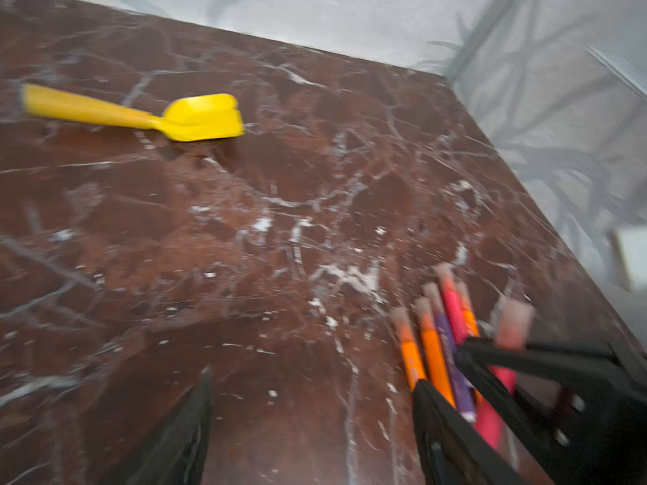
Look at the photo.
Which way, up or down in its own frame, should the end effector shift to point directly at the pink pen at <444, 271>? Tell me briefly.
It's down in the gripper's frame.

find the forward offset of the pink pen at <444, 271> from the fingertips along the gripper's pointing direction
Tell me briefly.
Still 23.7 centimetres.

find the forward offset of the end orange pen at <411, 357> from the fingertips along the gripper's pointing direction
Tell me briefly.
Still 13.6 centimetres.

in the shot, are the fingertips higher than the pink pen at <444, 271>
No.

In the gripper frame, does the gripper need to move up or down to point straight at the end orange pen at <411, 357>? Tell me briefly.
You'd move down.

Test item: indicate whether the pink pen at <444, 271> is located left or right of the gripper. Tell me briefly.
Right, that's it.

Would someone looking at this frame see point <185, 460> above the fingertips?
No.

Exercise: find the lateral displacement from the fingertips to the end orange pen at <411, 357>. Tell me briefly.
Around 10.4 centimetres to the right.

